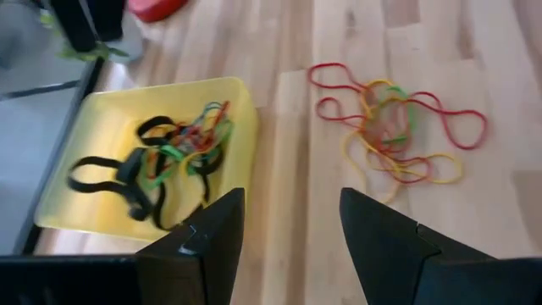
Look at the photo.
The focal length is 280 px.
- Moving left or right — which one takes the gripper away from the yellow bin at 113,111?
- right
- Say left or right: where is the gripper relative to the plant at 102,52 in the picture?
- right
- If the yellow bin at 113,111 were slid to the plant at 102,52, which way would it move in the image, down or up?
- up
